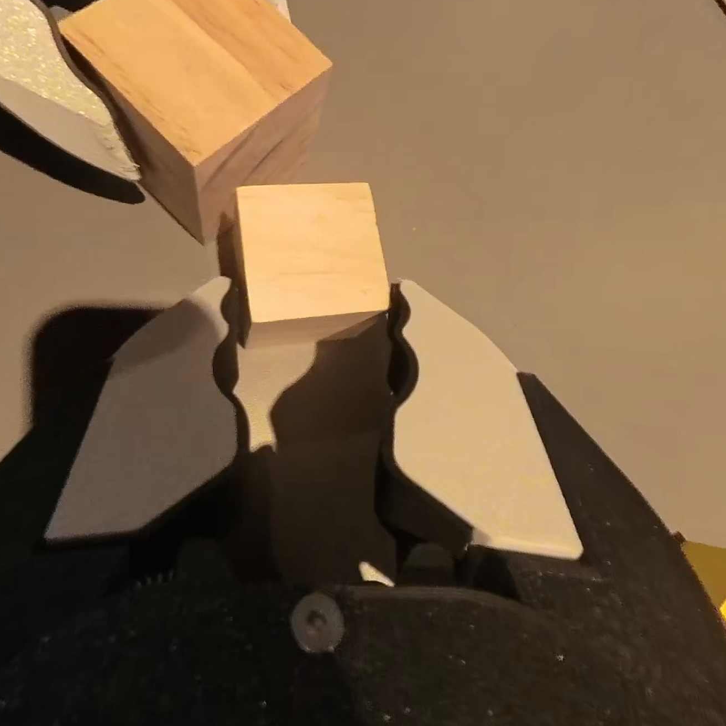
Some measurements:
(1) How far into the scene is the spot at (612, 584), counting from the camera (metres)?
Solution: 0.064
(2) Nearer to camera: the spot at (250, 50), or the spot at (484, 423)?
Solution: spot at (484, 423)
(3) Is the spot at (187, 469) set back farther from the camera than the spot at (413, 150)? True or false?
Solution: false
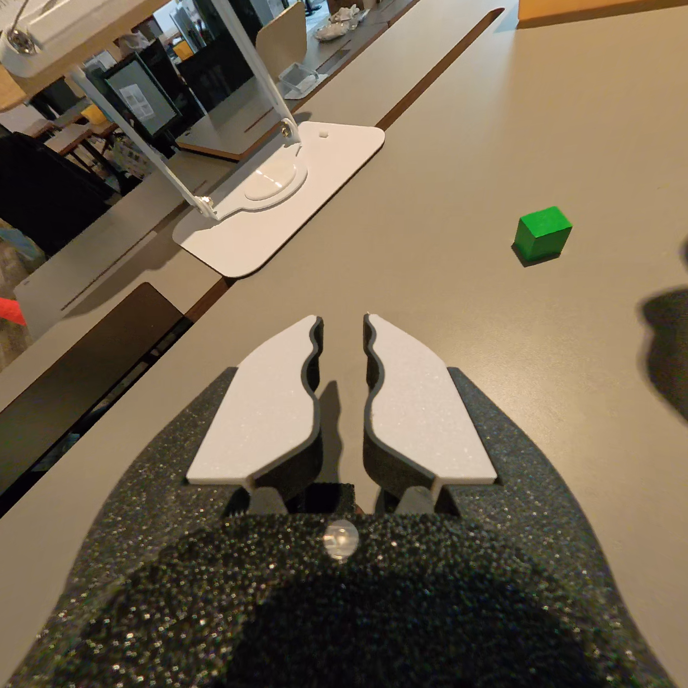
(4) How far into the scene is the spot at (592, 172), counting from the camera (metres)?
Solution: 0.199
(5) Nearer to camera: the spot at (377, 194), or the spot at (77, 152)?
Solution: spot at (377, 194)
(6) Is the spot at (26, 608) set back farther from the camera than the spot at (30, 487)? True or false?
Solution: false
